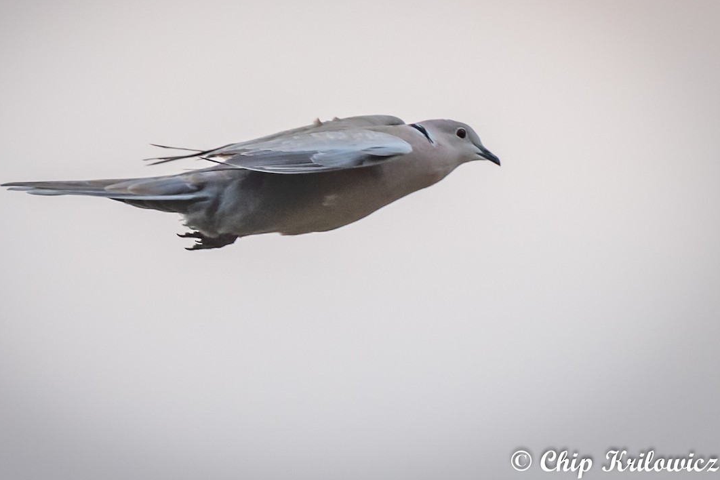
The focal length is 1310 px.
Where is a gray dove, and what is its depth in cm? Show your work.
Location: (293, 176)
Endpoints: (9, 188), (489, 152)
Apparent size = sqrt((489 - 9)^2 + (188 - 152)^2) = 481 px
True size ≈ 31.0 cm
Distance = focal length * true size / apparent size = 1310 * 31.0 / 481 = 84.4 cm
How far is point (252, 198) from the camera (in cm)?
84.4
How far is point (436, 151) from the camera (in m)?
0.870
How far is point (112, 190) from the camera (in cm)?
81.6
